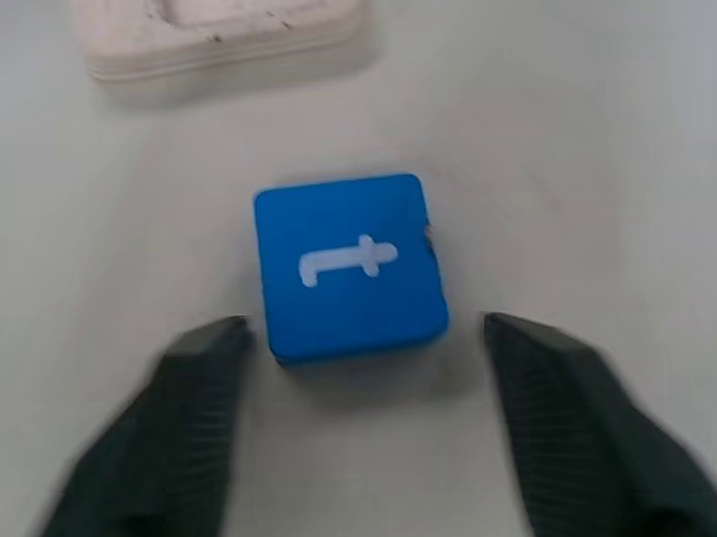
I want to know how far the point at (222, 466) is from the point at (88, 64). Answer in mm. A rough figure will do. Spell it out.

ninety-five millimetres

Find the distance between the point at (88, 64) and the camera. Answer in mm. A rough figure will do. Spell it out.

one hundred twenty-four millimetres

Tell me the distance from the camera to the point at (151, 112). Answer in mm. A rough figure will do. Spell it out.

one hundred thirty millimetres

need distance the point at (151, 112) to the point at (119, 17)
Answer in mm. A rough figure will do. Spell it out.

twenty-one millimetres

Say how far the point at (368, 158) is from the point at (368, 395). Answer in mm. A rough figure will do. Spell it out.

fifty-three millimetres

